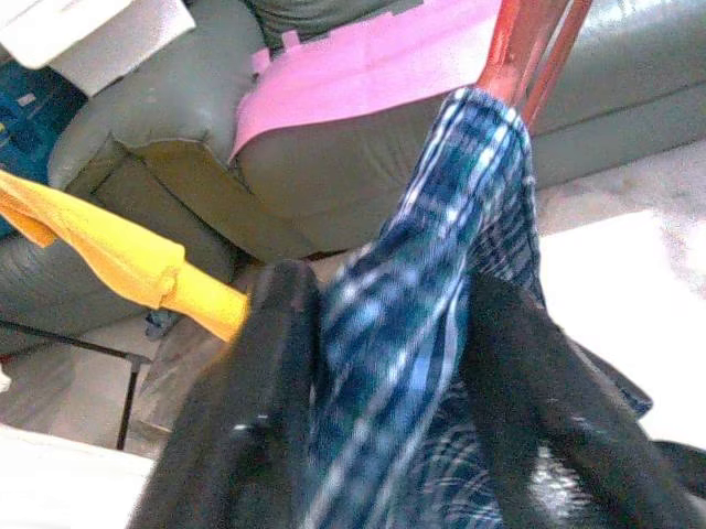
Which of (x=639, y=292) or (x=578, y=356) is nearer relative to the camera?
(x=578, y=356)

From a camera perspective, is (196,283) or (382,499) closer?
(382,499)

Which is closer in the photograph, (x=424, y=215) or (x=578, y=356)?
(x=578, y=356)

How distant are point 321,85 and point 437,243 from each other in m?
0.857

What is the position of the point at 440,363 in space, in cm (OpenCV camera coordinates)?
(1.5, 1.7, 7.7)

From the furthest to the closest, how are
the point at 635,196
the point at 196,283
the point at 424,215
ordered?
the point at 635,196 > the point at 196,283 > the point at 424,215

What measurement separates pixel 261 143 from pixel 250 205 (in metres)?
0.178

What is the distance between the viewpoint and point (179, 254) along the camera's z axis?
2.263 feet

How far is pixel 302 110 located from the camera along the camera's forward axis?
2.690 feet

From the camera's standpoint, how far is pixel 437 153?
0.333 ft

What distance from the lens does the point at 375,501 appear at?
0.075 meters

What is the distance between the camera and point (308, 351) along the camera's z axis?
0.077 meters

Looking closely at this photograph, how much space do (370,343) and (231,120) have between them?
881 mm

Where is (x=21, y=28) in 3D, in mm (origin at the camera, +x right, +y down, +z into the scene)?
(-635, -450, 856)

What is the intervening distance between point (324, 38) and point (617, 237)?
788 mm

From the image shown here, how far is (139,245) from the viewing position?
2.134ft

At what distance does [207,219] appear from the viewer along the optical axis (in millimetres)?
1022

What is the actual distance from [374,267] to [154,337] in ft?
4.248

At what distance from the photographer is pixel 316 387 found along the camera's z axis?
0.266 feet

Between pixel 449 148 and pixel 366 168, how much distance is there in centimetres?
78.3

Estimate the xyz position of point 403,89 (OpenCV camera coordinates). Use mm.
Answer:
(83, -303, 777)

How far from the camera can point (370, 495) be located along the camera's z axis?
0.244 ft

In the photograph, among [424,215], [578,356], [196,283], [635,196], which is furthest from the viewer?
[635,196]
